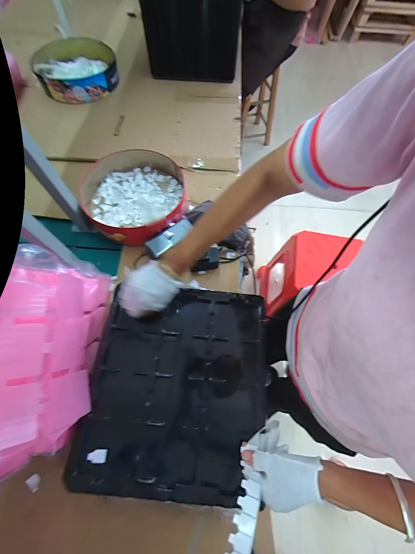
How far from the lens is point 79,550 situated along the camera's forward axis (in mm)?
404

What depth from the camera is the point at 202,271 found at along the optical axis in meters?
0.617

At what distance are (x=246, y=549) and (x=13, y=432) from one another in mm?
337

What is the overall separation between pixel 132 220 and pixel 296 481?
640 millimetres

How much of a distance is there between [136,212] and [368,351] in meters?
0.611

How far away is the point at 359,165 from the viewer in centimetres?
23.4

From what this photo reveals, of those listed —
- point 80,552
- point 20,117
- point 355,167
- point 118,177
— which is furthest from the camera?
point 20,117

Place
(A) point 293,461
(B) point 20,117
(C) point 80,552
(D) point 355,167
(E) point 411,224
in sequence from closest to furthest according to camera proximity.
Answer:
(E) point 411,224
(D) point 355,167
(A) point 293,461
(C) point 80,552
(B) point 20,117

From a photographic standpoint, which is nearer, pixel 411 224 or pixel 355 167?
pixel 411 224

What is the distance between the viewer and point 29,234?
45.3 centimetres

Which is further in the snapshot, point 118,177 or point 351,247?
point 351,247

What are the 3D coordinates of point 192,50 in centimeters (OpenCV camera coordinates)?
(-6.8, -102.1, 106.2)

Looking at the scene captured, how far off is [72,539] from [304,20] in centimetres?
200.4

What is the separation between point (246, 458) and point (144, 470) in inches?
6.92

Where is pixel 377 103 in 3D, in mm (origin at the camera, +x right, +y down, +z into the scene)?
(142, -144, 196)

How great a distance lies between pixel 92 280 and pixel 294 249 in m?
0.729

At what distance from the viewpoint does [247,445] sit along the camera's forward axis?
40.9 cm

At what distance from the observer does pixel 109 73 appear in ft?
2.939

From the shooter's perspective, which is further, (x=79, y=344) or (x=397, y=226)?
(x=79, y=344)

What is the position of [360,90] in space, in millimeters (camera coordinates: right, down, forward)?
(142, -173, 218)

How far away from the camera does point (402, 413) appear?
0.188 metres

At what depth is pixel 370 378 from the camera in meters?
0.211

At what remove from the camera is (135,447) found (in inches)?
16.71
